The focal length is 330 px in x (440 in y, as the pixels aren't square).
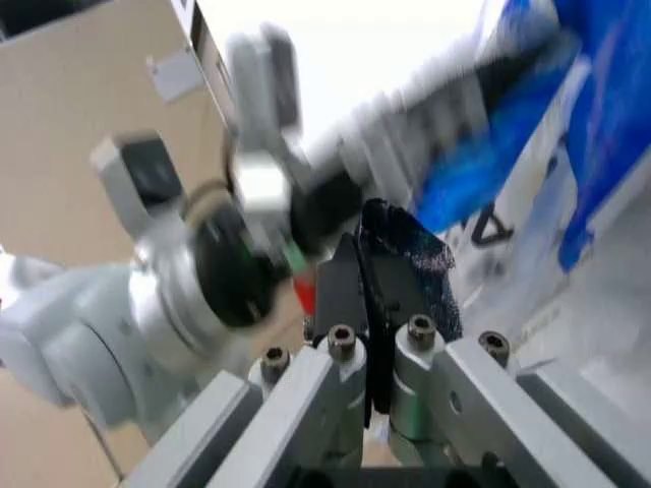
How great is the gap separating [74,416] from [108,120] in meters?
1.29

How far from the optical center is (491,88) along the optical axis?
0.456 ft

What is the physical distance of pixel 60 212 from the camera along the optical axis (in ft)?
6.00

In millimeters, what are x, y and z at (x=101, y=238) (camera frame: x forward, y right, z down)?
(1893, -1274, -36)

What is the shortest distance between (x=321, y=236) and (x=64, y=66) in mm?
2400

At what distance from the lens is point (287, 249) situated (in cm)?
17.7

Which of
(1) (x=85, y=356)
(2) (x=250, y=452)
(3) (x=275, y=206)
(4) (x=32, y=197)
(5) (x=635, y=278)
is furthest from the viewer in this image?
(4) (x=32, y=197)

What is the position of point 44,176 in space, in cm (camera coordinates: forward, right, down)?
(180.9, -153.7, -29.3)

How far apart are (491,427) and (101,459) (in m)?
2.41

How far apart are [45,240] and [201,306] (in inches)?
84.86

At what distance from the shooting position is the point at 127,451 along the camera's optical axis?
193.1 centimetres

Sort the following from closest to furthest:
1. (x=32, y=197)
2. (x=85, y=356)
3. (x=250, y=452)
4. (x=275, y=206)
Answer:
(x=250, y=452), (x=275, y=206), (x=85, y=356), (x=32, y=197)

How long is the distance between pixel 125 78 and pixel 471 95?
2352mm

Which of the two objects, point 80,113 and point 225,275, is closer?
point 225,275

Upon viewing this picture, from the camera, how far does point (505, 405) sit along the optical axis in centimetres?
6.3

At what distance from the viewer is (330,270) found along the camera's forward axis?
0.384 feet

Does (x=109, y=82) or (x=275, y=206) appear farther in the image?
(x=109, y=82)

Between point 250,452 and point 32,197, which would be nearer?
point 250,452

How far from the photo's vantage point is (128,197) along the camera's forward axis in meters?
0.21

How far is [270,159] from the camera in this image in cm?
18.0

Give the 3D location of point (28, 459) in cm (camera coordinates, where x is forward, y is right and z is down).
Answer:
(176.6, -158.0, 86.2)

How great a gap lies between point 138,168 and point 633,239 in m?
0.45

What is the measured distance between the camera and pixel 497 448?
2.48 inches
